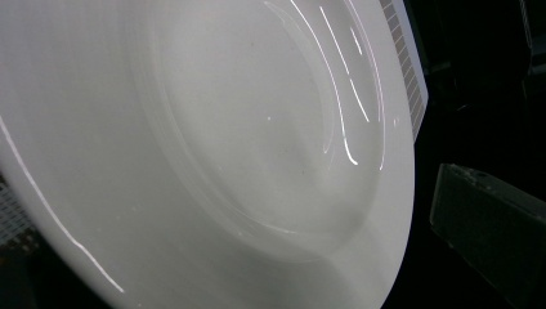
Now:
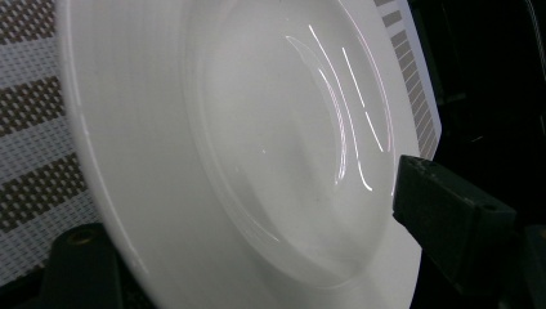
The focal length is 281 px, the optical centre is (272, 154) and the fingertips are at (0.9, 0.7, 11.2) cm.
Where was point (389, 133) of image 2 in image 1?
[379, 101]
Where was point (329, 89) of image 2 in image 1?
[311, 51]
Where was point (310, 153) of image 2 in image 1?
[296, 124]
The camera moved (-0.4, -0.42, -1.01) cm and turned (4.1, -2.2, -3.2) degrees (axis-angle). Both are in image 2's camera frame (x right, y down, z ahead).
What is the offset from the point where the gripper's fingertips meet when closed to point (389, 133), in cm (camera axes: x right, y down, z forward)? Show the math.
Match in image 1: (379, 101)
Lens distortion: small
Corrected for the turn = (379, 101) rotated by (-4.1, 2.2, 3.2) degrees = (393, 127)
Disparity in y = 127 - 133 = -6 px, too small to triangulate
Depth by eye ≈ 18.9 cm
Right of the camera = (x - centre x) * depth / focal length = (389 - 272) * 18.9 / 281 = 7.9 cm
Down from the camera = (y - centre y) * depth / focal length = (133 - 154) * 18.9 / 281 = -1.4 cm
From the fingertips = (right, down, depth) - fingertips = (7.9, -1.4, 18.9) - (0.9, 0.7, 11.2) = (7.0, -2.1, 7.7) cm
If I closed now, would that point be between the fingertips? no
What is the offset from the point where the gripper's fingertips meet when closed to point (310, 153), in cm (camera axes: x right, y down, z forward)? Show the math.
Match in image 1: (296, 124)
Lens distortion: small
Corrected for the turn = (296, 124) rotated by (-4.1, 2.2, 3.2) degrees = (308, 146)
Disparity in y = 146 - 153 = -7 px, too small to triangulate
Depth by eye ≈ 15.6 cm
Right of the camera = (x - centre x) * depth / focal length = (310 - 272) * 15.6 / 281 = 2.1 cm
Down from the camera = (y - centre y) * depth / focal length = (153 - 154) * 15.6 / 281 = -0.1 cm
From the fingertips = (right, down, depth) - fingertips = (2.1, -0.1, 15.6) - (0.9, 0.7, 11.2) = (1.2, -0.8, 4.4) cm
If I closed now, would that point be between the fingertips? no
